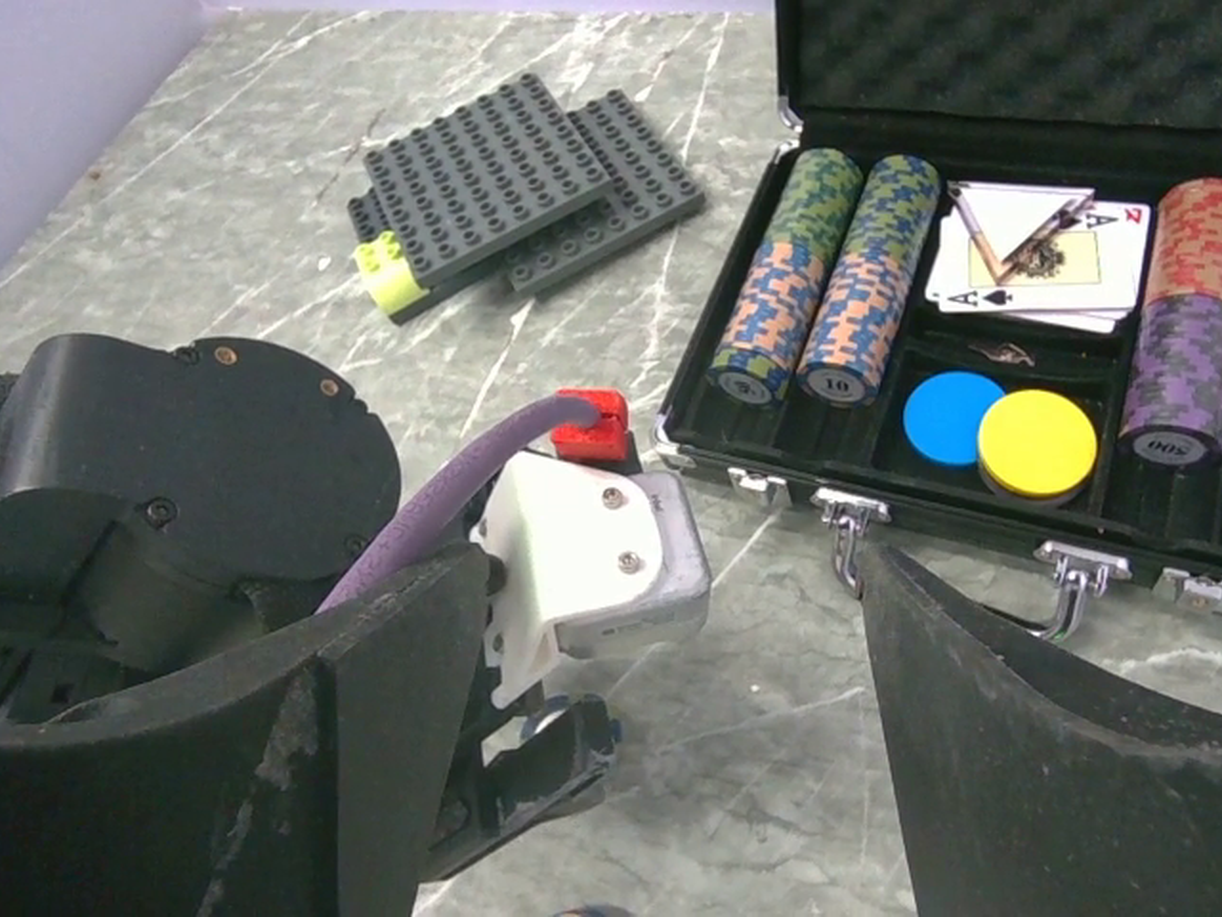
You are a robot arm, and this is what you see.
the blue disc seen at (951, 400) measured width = 0.035 meters.
